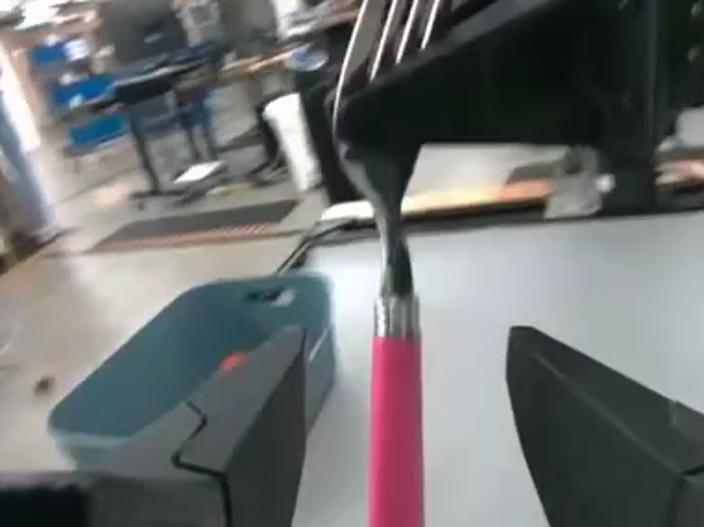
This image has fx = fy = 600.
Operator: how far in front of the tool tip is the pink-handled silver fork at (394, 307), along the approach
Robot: 3.5 centimetres
